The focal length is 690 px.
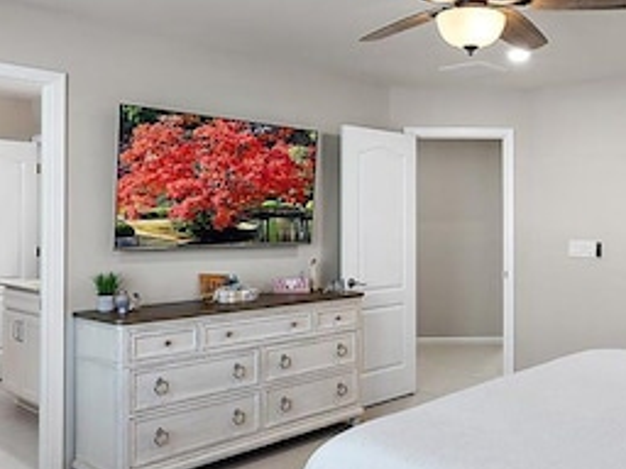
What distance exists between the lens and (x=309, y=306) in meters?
4.15

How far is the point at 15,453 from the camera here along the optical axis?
432cm

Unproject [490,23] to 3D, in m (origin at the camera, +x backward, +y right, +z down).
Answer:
(-2.39, 0.65, -0.76)

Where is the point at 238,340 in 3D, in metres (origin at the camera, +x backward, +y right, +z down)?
(-3.83, -0.37, 0.57)

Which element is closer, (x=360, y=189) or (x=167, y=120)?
(x=167, y=120)

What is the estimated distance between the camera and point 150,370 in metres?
3.50

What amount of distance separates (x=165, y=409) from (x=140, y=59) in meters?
1.88

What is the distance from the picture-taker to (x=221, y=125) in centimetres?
417

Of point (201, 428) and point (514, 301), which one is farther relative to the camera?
point (514, 301)

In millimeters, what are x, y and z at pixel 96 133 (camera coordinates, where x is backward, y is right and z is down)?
(-3832, -1094, -535)

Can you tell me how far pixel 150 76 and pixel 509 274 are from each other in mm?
2919

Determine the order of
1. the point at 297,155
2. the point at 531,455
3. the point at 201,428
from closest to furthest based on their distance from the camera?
the point at 531,455 → the point at 201,428 → the point at 297,155

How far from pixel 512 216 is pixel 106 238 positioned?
9.57ft

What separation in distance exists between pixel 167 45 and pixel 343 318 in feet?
6.31

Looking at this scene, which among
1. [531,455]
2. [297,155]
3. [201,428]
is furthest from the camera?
[297,155]

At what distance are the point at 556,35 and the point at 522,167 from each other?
1596 mm

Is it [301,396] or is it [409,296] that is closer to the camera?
[301,396]

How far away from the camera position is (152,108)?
396 centimetres

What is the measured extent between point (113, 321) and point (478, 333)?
5.00m

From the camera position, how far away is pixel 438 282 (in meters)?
7.66

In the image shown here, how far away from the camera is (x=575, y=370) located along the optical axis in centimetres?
262

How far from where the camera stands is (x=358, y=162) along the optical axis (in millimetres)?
4762

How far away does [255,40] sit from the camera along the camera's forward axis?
405cm
